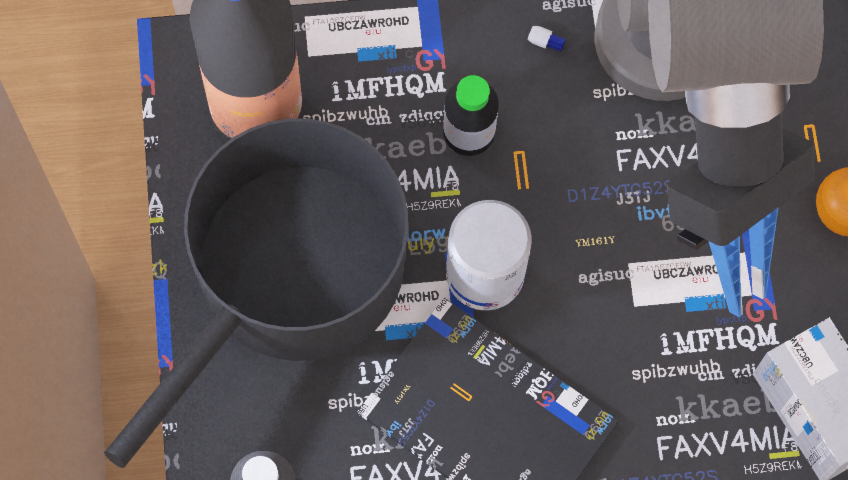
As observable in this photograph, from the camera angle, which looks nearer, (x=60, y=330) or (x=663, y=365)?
(x=663, y=365)

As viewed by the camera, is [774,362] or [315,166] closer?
[774,362]

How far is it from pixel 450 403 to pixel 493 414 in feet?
0.134

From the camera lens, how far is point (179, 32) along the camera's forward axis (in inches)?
77.88

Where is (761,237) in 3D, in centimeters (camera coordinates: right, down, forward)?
(26.7, -0.2, 159.3)

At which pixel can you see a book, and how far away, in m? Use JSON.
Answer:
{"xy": [484, 406], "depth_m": 1.854}

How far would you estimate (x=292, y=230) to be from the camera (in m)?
1.912

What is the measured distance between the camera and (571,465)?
1.838m

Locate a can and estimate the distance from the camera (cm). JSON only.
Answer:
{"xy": [487, 254], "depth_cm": 179.6}

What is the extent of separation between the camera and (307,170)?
1931 millimetres

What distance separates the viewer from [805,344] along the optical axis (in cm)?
180.6

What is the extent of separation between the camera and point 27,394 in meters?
2.102

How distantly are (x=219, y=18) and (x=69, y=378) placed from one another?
2.834ft

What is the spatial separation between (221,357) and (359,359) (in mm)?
128

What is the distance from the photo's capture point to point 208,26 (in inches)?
67.06

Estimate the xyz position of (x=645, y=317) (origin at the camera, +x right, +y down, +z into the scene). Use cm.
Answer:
(20.8, 7.3, 189.4)

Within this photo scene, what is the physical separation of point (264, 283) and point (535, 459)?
0.993 feet

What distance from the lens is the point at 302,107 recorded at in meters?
1.932
